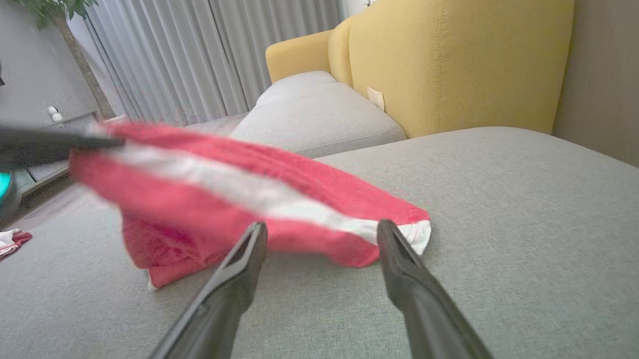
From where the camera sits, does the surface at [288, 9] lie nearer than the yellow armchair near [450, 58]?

No

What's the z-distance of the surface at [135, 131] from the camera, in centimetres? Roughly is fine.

21

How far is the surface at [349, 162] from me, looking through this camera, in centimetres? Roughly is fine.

44

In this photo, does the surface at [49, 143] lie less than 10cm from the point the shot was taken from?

No

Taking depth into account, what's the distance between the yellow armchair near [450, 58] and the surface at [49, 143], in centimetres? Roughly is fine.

64

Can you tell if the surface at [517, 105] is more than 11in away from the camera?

Yes

